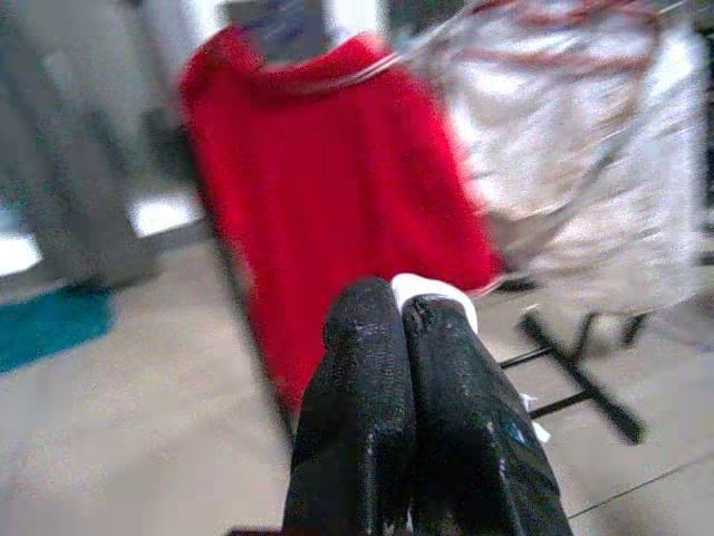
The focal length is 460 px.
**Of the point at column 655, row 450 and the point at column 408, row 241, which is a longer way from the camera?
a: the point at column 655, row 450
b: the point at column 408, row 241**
a: the point at column 655, row 450

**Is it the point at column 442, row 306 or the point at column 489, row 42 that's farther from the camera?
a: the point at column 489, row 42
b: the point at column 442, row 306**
a: the point at column 489, row 42

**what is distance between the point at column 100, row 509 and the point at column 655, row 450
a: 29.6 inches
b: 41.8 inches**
b: 41.8 inches

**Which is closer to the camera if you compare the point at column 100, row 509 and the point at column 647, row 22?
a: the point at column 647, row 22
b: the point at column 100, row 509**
a: the point at column 647, row 22

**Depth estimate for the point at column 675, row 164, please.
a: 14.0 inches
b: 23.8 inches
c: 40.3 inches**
b: 23.8 inches

